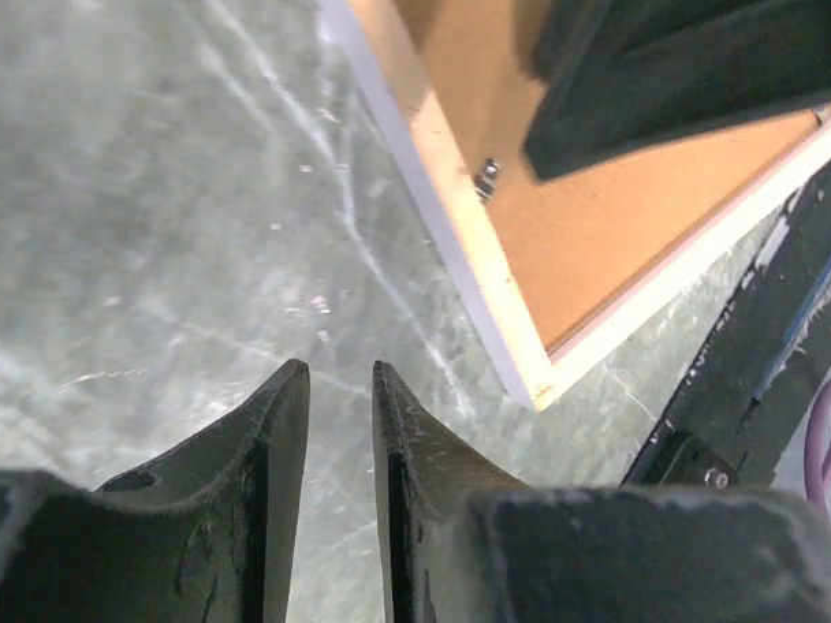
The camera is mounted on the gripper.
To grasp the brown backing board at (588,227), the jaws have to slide right.
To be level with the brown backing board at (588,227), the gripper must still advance 108 mm.
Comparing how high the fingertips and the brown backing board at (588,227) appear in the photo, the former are lower.
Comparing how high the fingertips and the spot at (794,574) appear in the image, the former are higher.
